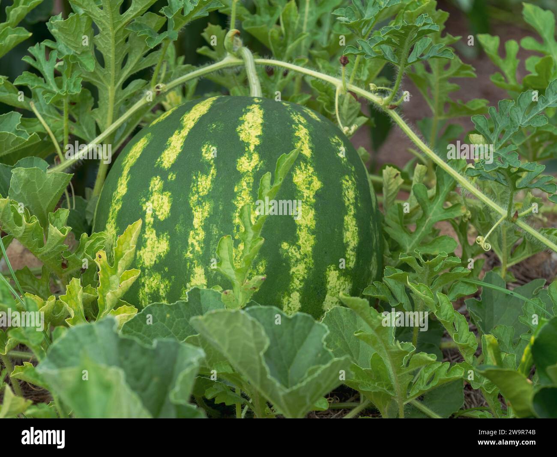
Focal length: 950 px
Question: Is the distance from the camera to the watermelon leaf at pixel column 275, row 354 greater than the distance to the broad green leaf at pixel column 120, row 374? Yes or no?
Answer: Yes

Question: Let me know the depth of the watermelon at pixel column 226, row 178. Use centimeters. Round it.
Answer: 91 centimeters from the camera.

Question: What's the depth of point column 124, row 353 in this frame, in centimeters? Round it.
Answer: That's 67 centimeters.

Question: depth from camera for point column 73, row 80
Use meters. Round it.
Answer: Approximately 1.02 meters.

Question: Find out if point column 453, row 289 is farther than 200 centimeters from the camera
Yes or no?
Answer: No

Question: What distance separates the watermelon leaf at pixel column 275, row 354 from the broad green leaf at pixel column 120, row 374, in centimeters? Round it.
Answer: The distance is about 14 centimeters.

